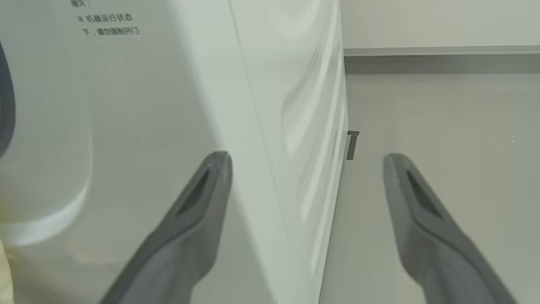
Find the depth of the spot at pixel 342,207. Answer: 64.6 centimeters
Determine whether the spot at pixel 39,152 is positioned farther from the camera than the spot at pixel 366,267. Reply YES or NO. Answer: NO
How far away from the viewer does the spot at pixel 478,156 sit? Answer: 68.3 centimeters
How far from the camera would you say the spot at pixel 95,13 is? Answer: 17.5 centimeters
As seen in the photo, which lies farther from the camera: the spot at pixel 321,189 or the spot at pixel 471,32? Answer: the spot at pixel 471,32
